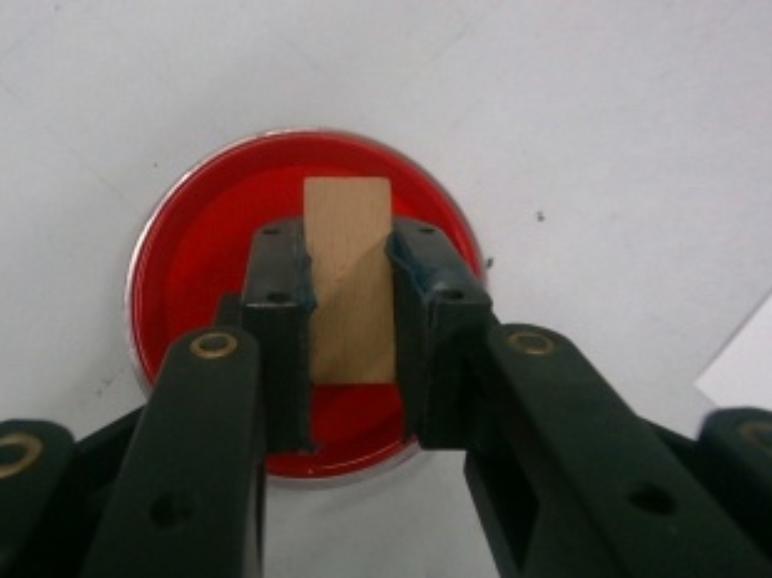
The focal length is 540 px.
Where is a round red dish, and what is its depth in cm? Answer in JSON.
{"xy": [237, 193], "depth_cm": 12.2}
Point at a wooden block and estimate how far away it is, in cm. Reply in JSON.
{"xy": [347, 203], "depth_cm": 10.1}
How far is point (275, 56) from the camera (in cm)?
14.1
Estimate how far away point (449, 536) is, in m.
0.12
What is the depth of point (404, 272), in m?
0.09
